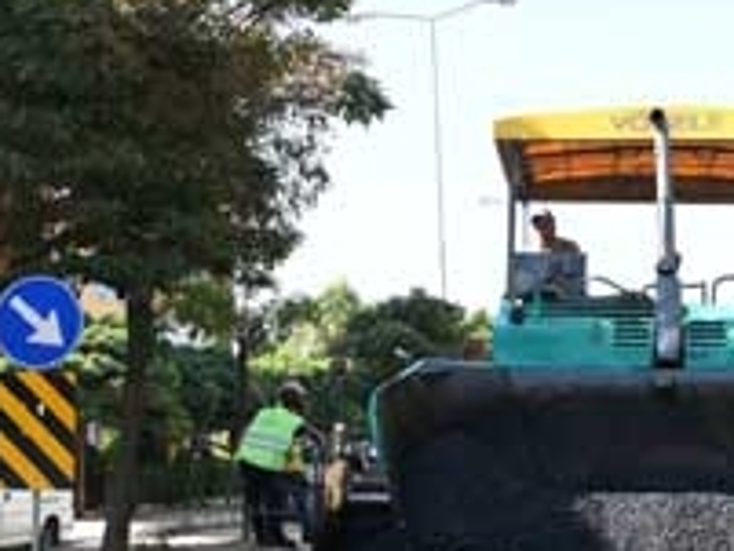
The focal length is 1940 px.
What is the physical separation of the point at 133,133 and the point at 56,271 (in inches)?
54.8

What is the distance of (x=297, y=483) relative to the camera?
18594 millimetres

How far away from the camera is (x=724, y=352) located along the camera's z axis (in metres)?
11.7

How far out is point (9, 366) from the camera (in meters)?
13.8

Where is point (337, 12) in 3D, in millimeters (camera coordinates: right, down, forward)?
(-214, -2062, 15535)

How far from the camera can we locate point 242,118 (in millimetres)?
15782

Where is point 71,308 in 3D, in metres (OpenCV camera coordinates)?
(-1.99, 0.23, 13.53)

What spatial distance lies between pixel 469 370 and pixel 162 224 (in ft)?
16.9

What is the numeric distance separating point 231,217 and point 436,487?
6.20m

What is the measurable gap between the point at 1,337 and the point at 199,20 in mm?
3108

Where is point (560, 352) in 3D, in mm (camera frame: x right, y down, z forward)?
(1216, 481, 12153)

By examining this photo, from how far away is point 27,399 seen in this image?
44.2 ft

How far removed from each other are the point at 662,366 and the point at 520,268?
1.58 metres

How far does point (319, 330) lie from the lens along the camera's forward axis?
190 ft

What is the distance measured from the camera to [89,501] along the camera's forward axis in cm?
3599

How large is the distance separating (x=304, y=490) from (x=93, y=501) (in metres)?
17.8

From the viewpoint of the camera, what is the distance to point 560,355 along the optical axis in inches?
478

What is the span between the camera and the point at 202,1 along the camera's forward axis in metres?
15.0
